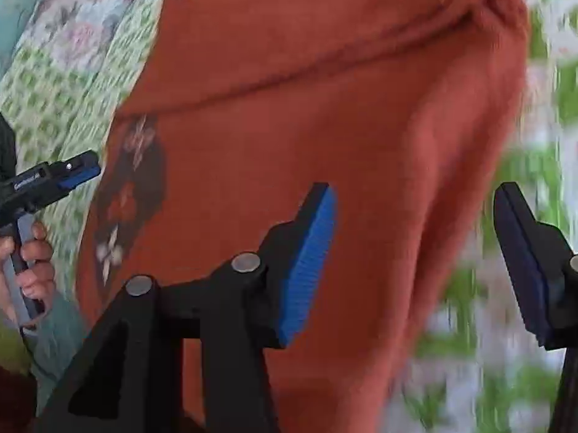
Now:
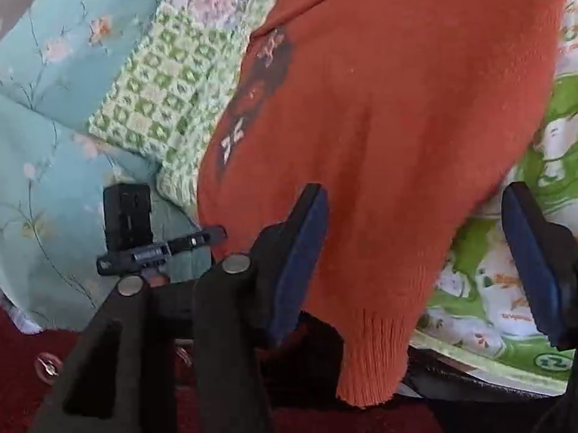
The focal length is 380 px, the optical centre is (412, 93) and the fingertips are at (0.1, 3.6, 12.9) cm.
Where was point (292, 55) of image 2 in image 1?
[167, 168]
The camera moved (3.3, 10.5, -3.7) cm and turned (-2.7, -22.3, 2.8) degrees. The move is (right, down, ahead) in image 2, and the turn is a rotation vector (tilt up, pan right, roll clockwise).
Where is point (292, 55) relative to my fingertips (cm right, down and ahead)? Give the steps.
Same point in image 1: (167, 168)
Lens distortion: too large to triangulate
Depth ≈ 35.5 cm
Right of the camera ≈ -11.6 cm
Down from the camera ≈ -3.7 cm
Offset = (right, down, depth) − fingertips = (-11.6, -3.7, 35.5) − (0.1, 3.6, 12.9) = (-11.7, -7.3, 22.6) cm
Would the fingertips close on that exact spot? no
